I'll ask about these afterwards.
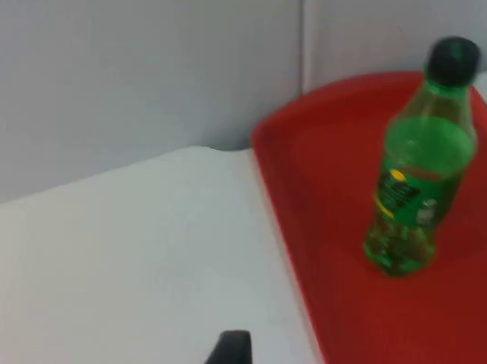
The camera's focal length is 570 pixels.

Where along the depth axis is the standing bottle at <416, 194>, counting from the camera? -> 40.1 centimetres.
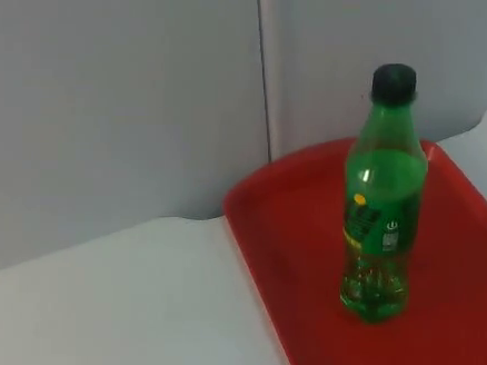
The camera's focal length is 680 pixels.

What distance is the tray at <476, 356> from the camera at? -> 59.0 centimetres.
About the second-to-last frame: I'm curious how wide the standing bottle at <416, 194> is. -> 5.9 centimetres.
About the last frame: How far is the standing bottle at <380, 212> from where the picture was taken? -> 51.1 centimetres.
